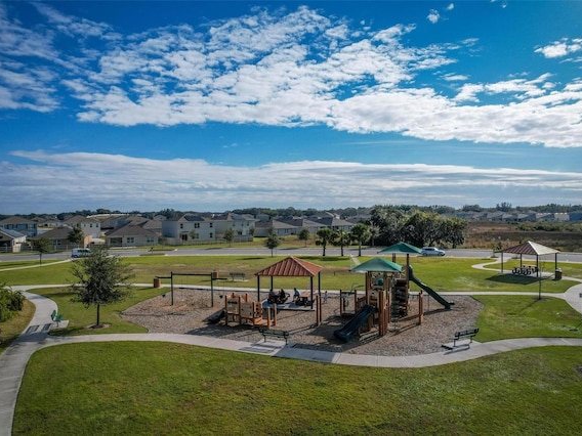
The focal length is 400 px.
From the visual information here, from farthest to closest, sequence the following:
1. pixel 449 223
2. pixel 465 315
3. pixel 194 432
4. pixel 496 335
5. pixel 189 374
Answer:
1. pixel 449 223
2. pixel 465 315
3. pixel 496 335
4. pixel 189 374
5. pixel 194 432

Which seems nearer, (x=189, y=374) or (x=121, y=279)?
(x=189, y=374)

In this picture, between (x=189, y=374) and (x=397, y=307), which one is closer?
(x=189, y=374)

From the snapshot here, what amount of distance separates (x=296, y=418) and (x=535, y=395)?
24.1ft

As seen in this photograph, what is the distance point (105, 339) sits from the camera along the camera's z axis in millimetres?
17996

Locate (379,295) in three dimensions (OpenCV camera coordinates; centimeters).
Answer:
(429, 375, 1916)

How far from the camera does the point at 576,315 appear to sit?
2093cm

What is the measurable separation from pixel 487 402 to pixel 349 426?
4.34 m

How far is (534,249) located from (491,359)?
19.3 m

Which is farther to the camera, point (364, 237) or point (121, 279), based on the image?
point (364, 237)

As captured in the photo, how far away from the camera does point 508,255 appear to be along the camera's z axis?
52.1 meters

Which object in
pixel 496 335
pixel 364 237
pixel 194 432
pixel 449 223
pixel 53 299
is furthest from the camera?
pixel 449 223

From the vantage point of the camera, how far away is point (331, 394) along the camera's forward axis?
12264 mm

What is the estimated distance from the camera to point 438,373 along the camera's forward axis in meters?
13.8

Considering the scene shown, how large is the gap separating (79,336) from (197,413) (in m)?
10.2

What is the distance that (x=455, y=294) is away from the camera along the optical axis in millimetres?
27030

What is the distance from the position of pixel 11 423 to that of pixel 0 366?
5150 mm

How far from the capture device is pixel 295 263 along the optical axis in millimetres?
22451

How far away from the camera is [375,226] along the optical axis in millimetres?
69170

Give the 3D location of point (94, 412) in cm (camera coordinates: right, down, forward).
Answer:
(-565, 563, 1147)

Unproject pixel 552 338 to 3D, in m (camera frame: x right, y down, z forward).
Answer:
(11.50, 5.29, 17.36)

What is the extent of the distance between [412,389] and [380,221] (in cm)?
6020

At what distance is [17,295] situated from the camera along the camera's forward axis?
2122 centimetres
